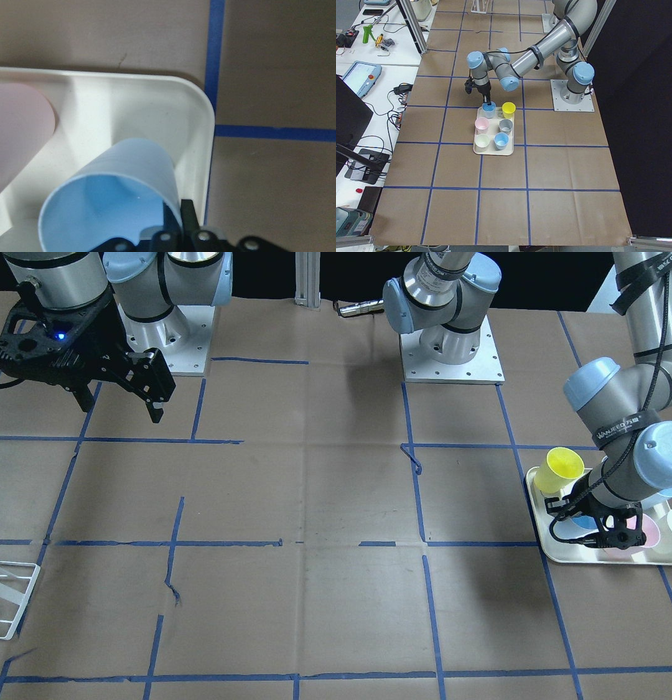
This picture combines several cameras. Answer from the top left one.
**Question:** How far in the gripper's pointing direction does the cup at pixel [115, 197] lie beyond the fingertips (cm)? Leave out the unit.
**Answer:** 3.8

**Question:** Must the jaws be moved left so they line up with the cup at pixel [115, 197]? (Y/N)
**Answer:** Y.

